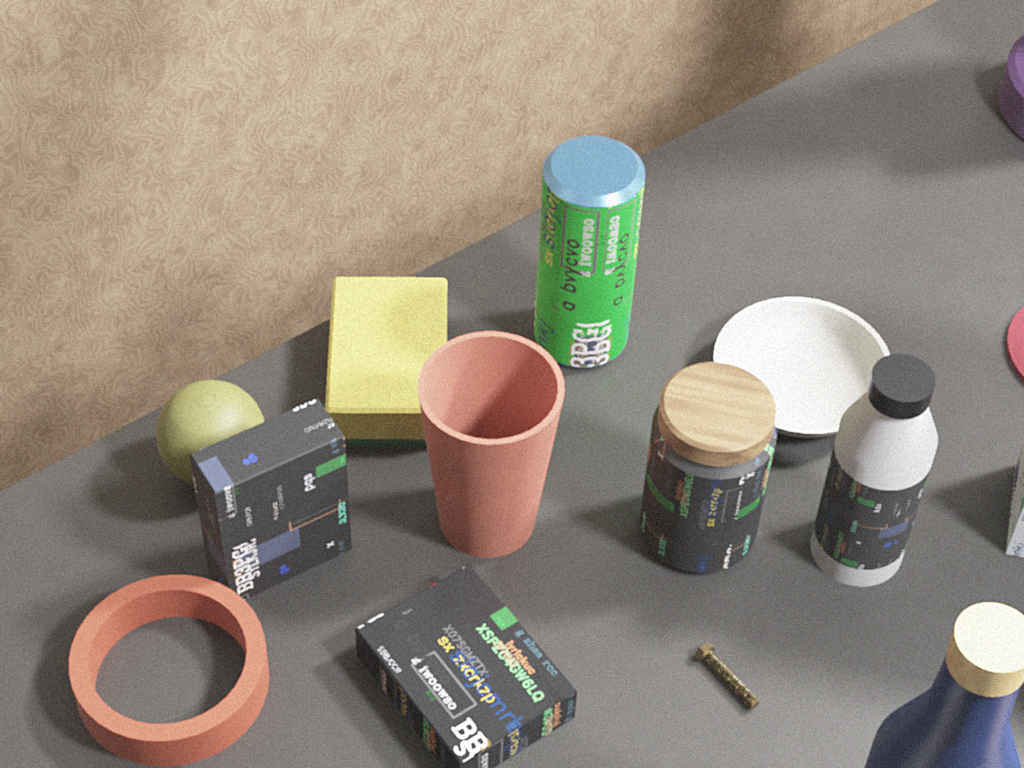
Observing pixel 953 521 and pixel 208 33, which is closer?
pixel 953 521

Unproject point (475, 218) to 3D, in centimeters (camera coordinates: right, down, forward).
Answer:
(-3.1, -13.9, 164.2)

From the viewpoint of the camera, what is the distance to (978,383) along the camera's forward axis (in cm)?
110.0

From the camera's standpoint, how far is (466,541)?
1005 millimetres

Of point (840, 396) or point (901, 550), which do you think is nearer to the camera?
point (901, 550)

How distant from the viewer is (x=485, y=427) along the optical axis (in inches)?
39.90

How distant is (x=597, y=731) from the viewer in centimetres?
95.1

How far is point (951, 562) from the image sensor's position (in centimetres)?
102.1

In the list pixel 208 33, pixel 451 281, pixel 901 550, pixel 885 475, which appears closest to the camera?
pixel 885 475

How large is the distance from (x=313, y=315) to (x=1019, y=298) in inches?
25.10

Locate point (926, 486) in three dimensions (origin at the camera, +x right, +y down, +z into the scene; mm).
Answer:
(223, 55, 1052)

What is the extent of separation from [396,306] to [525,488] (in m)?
0.16

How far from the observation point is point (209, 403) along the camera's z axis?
1.00m

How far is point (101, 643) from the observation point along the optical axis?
3.154 feet

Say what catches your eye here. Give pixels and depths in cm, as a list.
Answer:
- box (465, 673): 94.0 cm
- jar (708, 467): 94.4 cm

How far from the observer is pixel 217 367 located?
155.3cm

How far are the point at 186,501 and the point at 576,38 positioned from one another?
673mm

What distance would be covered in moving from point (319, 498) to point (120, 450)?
0.478ft
